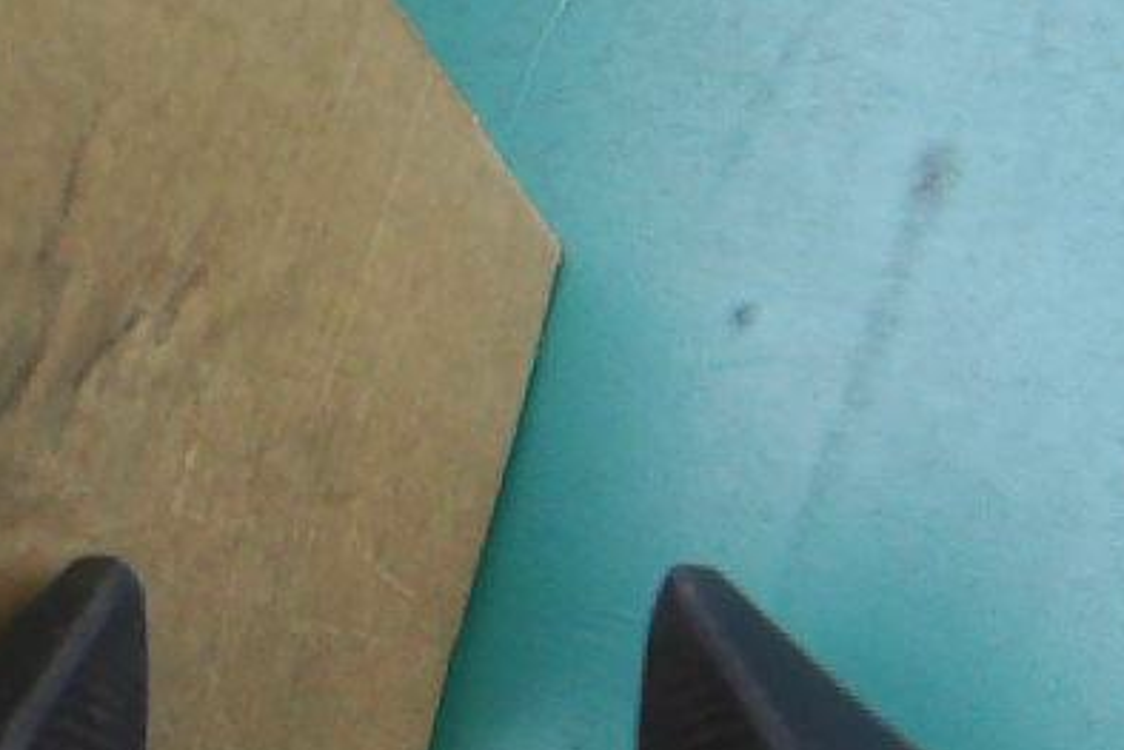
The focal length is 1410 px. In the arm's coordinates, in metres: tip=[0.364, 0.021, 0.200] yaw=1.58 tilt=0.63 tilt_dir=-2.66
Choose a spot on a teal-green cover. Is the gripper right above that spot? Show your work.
Teal-green cover: at (951, 104)
Where the gripper would land: (610, 622)
Error right in the image ≈ 0.057 m
Error up in the image ≈ 0.086 m
Image right, in the arm's axes = (cos(yaw), sin(yaw)) = (cos(1.58), sin(1.58)) = (-0.009, 1.000)
Image up, in the arm's axes = (-sin(yaw), cos(yaw)) = (-1.000, -0.009)
Move = error right · image right + error up · image up = 0.057 · (-0.009, 1.000) + 0.086 · (-1.000, -0.009) = (-0.087, 0.056) m
Target = tip + move = (0.364, 0.021) + (-0.087, 0.056) = (0.277, 0.077) m
Distance to move = √((-0.087)² + 0.056²) = 0.103 m
Lined up (within 0.02 m)? 0.103 ≥ 0.02, so no
